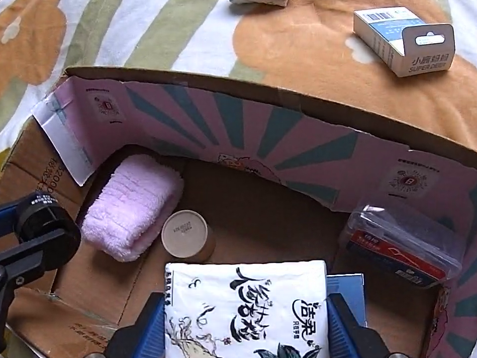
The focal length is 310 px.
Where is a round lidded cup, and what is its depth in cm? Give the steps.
Location: (186, 234)
Edge pixels: (160, 232), (214, 238)
Apparent size = √((214 − 160)² + (238 − 232)²) = 54 px
Actual size ≈ 4.0 cm
Distance from the camera = focal length × actual size ÷ apparent size = 310 × 4.0 ÷ 54 = 23.0 cm
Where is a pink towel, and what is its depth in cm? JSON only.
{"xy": [131, 206], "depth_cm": 22.7}
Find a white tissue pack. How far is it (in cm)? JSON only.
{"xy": [247, 322], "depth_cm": 10.6}
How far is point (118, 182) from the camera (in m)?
0.24
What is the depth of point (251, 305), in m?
0.11
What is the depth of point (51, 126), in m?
0.22
